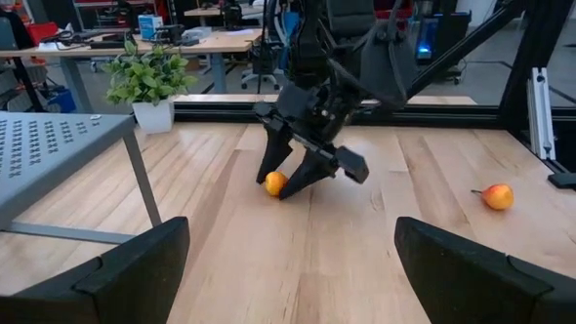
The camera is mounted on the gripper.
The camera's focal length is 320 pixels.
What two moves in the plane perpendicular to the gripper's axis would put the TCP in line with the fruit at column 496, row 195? 0.263 m to the right / 0.090 m down
